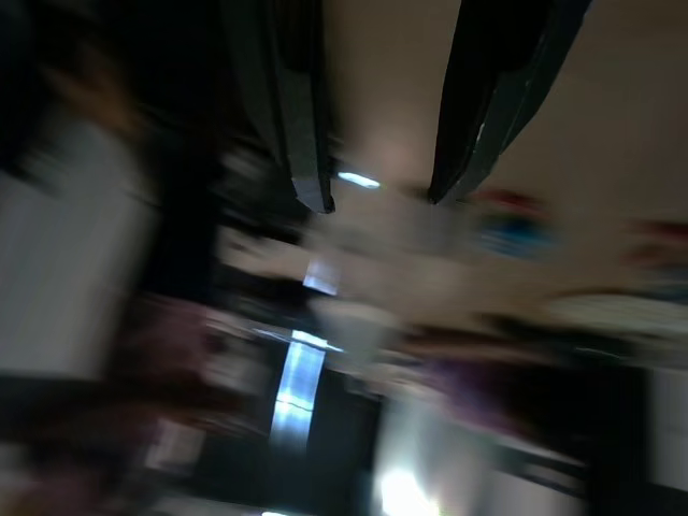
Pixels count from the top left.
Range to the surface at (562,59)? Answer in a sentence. The surface at (562,59) is at a depth of 7 centimeters.
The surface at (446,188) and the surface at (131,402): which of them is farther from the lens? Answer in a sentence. Between the surface at (446,188) and the surface at (131,402), the object deeper in the scene is the surface at (131,402).
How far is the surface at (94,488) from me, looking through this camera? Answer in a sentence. In this image, the depth of the surface at (94,488) is roughly 87 centimeters.
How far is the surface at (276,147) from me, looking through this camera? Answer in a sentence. The surface at (276,147) appears at a camera distance of 8 centimeters.
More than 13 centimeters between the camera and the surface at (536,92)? no
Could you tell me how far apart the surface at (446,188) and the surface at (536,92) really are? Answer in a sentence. A string stretched from the surface at (446,188) to the surface at (536,92) would measure 3 centimeters.
